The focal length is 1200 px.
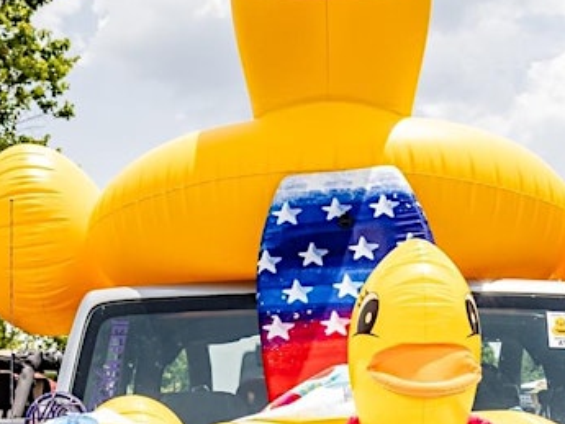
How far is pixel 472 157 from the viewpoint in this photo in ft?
14.1

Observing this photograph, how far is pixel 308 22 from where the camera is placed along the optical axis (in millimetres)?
4423

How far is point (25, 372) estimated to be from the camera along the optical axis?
7.27 meters

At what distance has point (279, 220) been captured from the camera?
395 cm

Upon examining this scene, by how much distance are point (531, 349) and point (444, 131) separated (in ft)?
3.40

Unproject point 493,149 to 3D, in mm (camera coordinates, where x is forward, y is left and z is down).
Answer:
(4372, -778, -229)

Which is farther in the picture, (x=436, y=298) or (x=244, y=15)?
(x=244, y=15)

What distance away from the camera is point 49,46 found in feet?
57.7

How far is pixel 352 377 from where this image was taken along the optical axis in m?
2.64

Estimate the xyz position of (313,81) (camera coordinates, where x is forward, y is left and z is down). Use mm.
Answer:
(4478, -117, -491)

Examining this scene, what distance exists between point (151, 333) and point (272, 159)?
2.49 feet

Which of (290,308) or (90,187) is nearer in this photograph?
(290,308)

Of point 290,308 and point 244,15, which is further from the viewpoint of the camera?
point 244,15

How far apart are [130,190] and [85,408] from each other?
38.4 inches

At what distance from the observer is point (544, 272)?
456 centimetres

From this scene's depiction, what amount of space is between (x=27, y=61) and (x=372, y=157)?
13603 millimetres

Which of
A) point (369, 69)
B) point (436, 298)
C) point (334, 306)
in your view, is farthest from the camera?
point (369, 69)

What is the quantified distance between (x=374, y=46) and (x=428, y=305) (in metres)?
2.16

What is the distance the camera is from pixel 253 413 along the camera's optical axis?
3766 mm

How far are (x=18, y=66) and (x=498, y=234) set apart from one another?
1372cm

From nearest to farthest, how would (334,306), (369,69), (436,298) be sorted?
(436,298)
(334,306)
(369,69)

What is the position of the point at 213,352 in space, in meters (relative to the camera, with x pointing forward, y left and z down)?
(4.05, 0.23, 0.47)

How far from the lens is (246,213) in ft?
13.7
